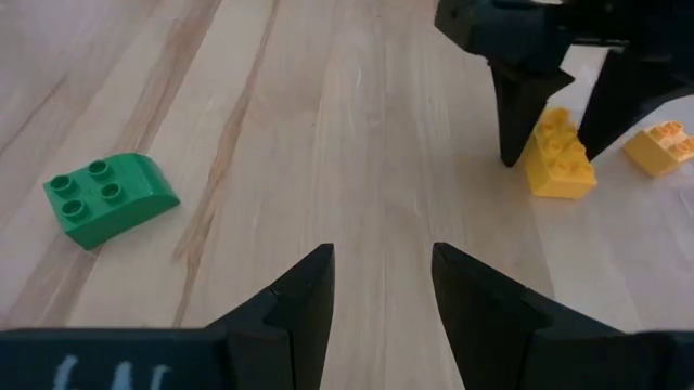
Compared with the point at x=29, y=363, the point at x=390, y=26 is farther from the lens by 25 centimetres.
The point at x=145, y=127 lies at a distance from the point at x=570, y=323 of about 22 centimetres.
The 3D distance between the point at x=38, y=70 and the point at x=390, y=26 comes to 24 centimetres.
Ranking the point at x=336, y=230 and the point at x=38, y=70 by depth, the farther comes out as the point at x=38, y=70.
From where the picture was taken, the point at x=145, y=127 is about 20 centimetres away.
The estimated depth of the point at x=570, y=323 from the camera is 6 centimetres.
